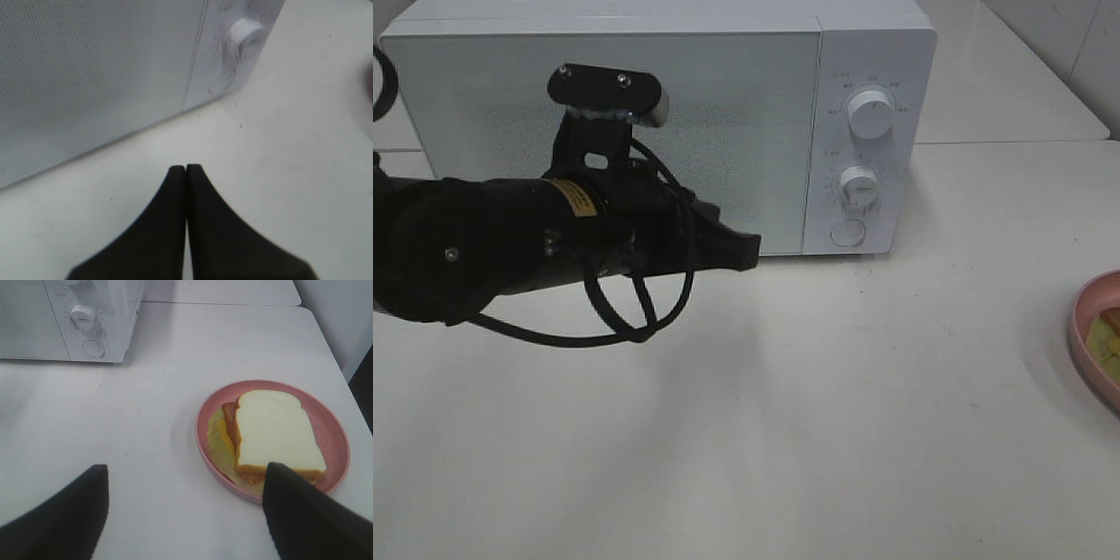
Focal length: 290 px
forward distance from the jaw tips along the gripper's pointing direction to the round pink plate at <332, 425>:
28.1 cm
forward distance from the jaw tips along the gripper's pointing direction to the sandwich at <274, 434>:
24.0 cm
left or right from the jaws to the sandwich at <274, 434>:
right
the round pink plate at <332, 425> L/R of the gripper:
right
